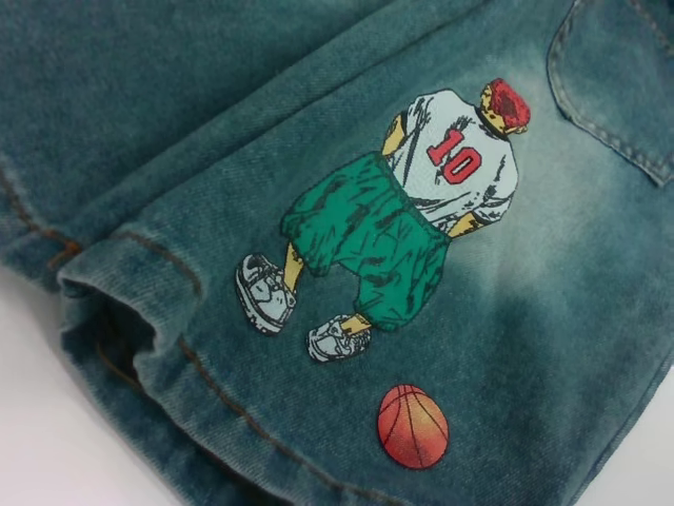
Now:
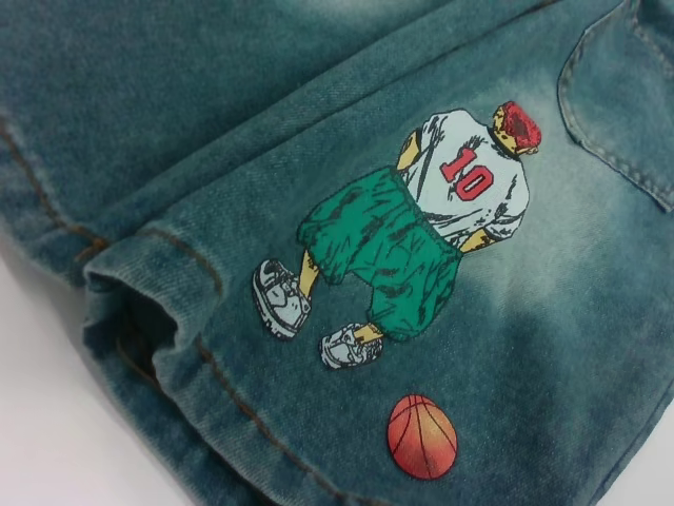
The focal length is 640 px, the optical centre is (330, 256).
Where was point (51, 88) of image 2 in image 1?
[19, 84]
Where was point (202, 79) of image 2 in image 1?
[178, 68]
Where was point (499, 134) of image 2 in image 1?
[487, 113]
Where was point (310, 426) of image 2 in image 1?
[298, 421]
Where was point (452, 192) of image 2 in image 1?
[439, 176]
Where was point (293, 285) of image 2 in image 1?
[277, 279]
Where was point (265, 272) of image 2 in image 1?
[249, 267]
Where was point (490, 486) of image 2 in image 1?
[481, 473]
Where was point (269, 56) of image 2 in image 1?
[247, 41]
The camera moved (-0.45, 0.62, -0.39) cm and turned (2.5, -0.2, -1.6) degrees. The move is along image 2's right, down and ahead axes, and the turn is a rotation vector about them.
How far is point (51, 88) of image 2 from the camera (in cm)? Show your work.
Same point in image 1: (19, 84)
Lens distortion: small
With the camera's turn undone = (19, 84) rotated by (-2.5, 0.2, 1.6) degrees = (30, 105)
Shift in x = 30 - 51 = -21 px
Pixels from centre = 30 - 330 = -300 px
Depth = (focal length × move right - pixels from centre × move ahead) / shift = (640 × (-0.45) - (-300) × (-0.39)) / (-21) = (-288 - 117) / (-21) = -405 / (-21) = 19.3 cm
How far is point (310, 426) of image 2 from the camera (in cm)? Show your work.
Same point in image 1: (298, 421)
Lens distortion: small
With the camera's turn undone = (298, 421) rotated by (-2.5, 0.2, 1.6) degrees = (295, 450)
Shift in y = 450 - 426 = 24 px
Pixels from centre = 450 - 256 = 194 px
Depth = (focal length × move down - pixels from centre × move ahead) / shift = (640 × 0.62 - 194 × (-0.39)) / 24 = (396.8 - (-75.66)) / 24 = 472.46 / 24 = 19.7 cm
